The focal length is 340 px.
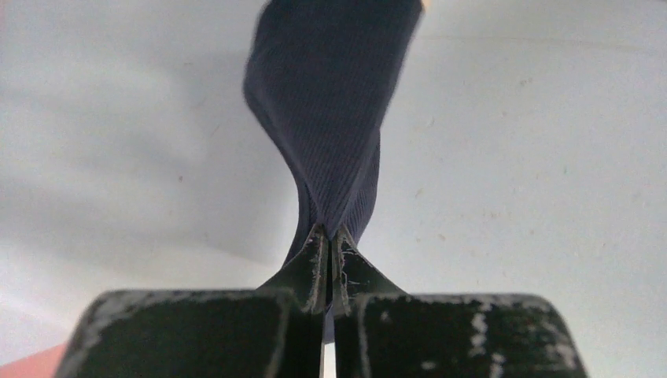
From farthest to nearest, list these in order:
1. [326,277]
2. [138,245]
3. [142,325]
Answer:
[138,245] → [326,277] → [142,325]

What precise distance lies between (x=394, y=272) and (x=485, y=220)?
0.08 metres

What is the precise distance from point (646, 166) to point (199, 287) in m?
0.36

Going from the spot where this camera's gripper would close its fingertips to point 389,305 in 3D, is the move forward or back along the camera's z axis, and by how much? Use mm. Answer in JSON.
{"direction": "back", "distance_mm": 116}

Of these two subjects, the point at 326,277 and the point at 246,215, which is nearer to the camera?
the point at 326,277

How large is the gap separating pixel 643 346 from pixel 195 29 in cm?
42.4

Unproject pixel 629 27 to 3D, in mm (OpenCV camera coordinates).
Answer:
(198, -109, 226)

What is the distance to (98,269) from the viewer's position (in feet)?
1.08

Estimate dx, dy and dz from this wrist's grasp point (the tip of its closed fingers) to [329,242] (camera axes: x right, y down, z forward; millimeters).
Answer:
(-1, 0, -29)

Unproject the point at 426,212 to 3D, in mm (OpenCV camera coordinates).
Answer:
(69, 17, 258)

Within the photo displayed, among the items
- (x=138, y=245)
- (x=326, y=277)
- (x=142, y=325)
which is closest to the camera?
(x=142, y=325)

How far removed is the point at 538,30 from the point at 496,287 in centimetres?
18.8

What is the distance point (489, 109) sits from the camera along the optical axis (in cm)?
24.7

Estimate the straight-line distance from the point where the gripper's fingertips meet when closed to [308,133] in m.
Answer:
0.07

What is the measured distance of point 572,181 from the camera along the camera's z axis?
0.772 feet

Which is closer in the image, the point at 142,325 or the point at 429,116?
the point at 142,325

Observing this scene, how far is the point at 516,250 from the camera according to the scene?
24.4 cm

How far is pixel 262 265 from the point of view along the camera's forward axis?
291 mm

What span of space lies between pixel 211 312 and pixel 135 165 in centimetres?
33.8

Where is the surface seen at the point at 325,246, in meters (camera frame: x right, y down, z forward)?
(-0.004, 0.019, 0.115)

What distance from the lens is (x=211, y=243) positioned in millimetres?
301

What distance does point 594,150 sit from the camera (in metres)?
0.23

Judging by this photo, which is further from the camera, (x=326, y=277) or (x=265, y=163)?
(x=265, y=163)

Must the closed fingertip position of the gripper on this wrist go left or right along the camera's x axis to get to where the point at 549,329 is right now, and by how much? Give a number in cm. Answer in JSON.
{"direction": "right", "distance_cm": 2.2}

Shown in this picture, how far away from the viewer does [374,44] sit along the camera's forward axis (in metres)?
0.22

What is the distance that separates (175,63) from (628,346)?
1.374ft

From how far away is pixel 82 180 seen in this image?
33.4 cm
